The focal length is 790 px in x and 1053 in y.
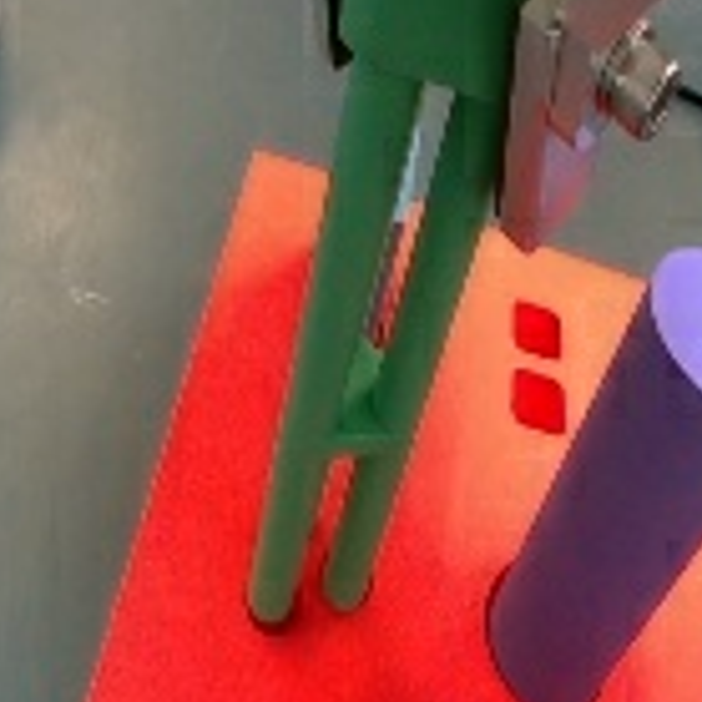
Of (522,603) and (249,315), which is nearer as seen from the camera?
(522,603)

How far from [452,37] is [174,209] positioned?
241 mm

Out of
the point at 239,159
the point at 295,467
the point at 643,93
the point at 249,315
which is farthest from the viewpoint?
the point at 239,159

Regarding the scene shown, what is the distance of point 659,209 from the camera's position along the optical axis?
41.1cm

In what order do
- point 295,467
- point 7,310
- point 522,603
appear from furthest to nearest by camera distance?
1. point 7,310
2. point 522,603
3. point 295,467

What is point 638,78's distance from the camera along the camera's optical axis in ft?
0.332

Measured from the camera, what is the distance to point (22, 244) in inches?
12.53

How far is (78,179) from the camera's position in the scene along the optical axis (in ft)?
1.116

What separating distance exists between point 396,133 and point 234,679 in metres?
0.116

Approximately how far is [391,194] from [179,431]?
11.2 cm

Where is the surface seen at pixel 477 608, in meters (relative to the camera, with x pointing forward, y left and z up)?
(0.221, -0.035, -0.053)

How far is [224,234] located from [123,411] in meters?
0.079

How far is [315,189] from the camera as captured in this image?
29.1 centimetres

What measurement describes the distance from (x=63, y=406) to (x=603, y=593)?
0.194 m

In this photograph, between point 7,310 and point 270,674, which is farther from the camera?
point 7,310

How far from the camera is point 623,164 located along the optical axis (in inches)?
16.71

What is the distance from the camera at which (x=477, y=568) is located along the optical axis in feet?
0.744

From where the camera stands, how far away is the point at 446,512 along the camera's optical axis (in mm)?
234

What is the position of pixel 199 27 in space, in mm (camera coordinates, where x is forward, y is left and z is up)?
(409, 79, 127)

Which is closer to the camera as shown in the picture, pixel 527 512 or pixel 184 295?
pixel 527 512

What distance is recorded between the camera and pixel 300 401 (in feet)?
0.543

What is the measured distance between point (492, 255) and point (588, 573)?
0.439 ft

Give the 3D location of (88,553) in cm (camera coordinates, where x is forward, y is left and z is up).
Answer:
(26.3, 8.3, -4.8)
